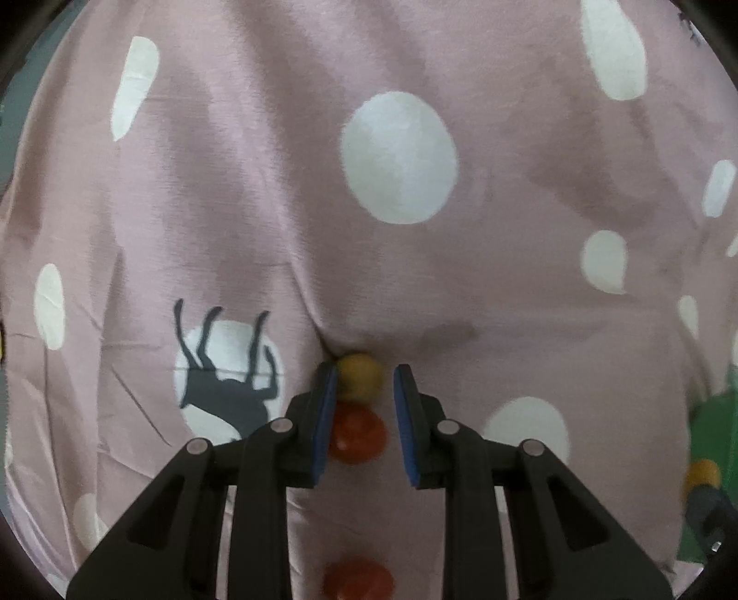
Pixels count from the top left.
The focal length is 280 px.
What's nearer the camera in this picture, the surface at column 213, row 459 or the surface at column 349, row 478? The surface at column 213, row 459.
What's nearer the camera in this picture, the red tomato located at column 357, row 438 or the surface at column 310, row 521? The surface at column 310, row 521.
Give the depth of the small yellow round fruit located at column 360, row 378 relative to the camera. ~4.7 inches.
what depth is the surface at column 362, row 184 at ~5.1 inches.
What depth would a depth sensor at the camera report for the surface at column 455, row 351? ~5.4 inches.
